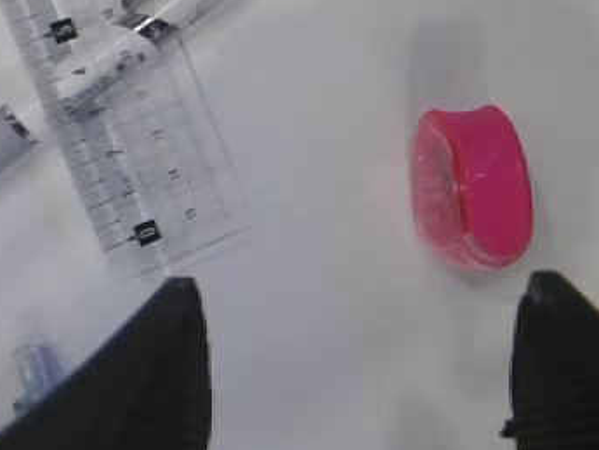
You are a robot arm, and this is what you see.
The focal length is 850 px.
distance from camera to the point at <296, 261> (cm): 22.1
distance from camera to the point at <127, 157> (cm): 20.7
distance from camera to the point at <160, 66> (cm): 20.8
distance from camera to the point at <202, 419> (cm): 11.6
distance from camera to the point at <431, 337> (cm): 22.9
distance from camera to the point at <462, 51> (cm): 22.5
